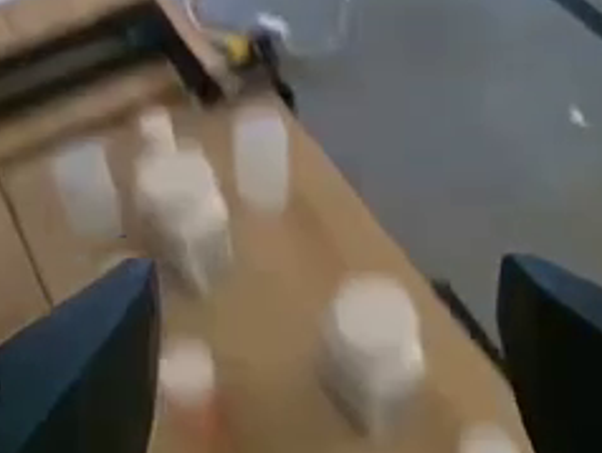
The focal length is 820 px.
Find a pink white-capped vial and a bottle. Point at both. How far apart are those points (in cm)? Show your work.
Pink white-capped vial: pixel (486, 451), depth ≈ 35.8 cm
Bottle: pixel (375, 370), depth ≈ 37.2 cm
Offset in the image plane ≈ 5.7 cm
Depth offset = 37.2 - 35.8 = 1.4 cm
Distance = √(offset in the image plane² + depth offset²) = √(5.7² + 1.4²) = 5.9 cm
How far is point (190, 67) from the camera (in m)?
0.803
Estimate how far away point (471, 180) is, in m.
1.772
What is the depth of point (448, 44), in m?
2.062
